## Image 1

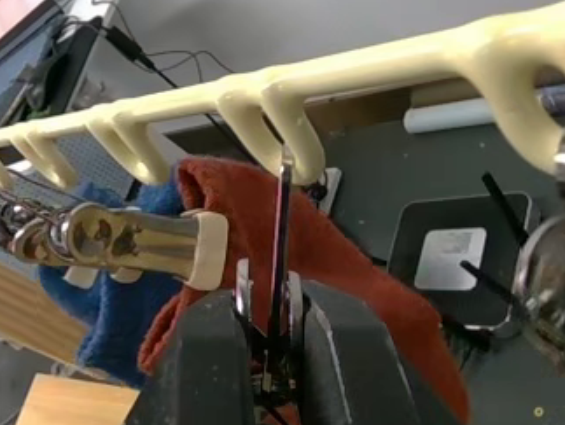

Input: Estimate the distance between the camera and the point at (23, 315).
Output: 434 millimeters.
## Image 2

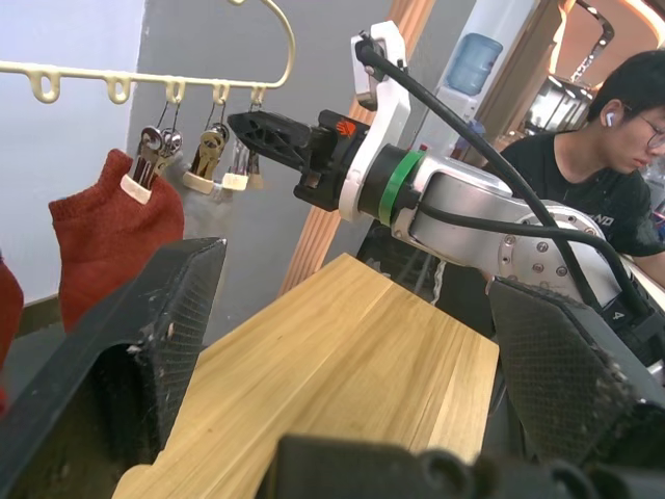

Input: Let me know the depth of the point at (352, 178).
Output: 250 millimeters.
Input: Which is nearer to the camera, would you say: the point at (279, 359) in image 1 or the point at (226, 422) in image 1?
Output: The point at (226, 422) in image 1.
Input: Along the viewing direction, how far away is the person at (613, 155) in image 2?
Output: 838 millimeters.
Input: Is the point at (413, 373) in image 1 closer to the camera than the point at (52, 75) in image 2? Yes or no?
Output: Yes.
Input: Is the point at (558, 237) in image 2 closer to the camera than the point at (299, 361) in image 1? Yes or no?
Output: No.
